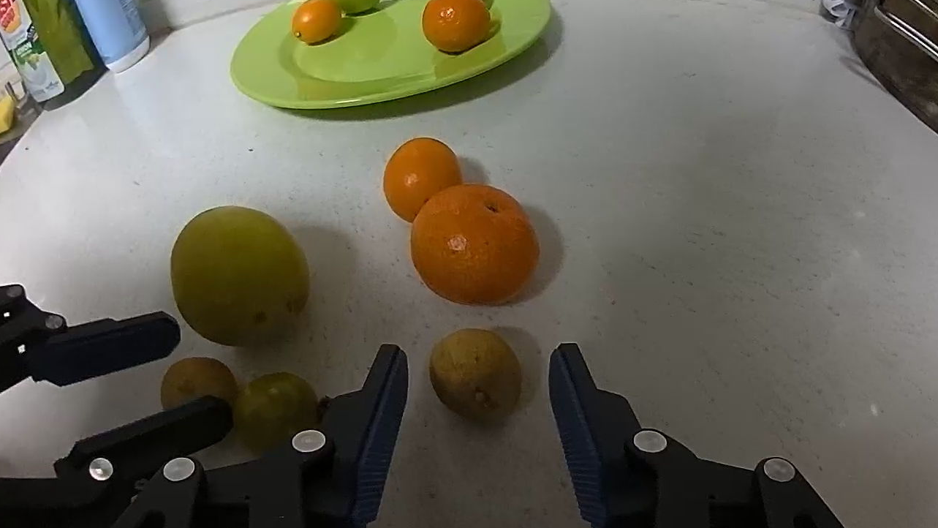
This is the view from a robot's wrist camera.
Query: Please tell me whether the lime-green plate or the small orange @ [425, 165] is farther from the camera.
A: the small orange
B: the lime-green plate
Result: B
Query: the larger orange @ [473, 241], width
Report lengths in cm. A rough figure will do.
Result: 4 cm
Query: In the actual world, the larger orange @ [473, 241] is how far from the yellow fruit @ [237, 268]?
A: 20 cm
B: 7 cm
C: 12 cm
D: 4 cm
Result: B
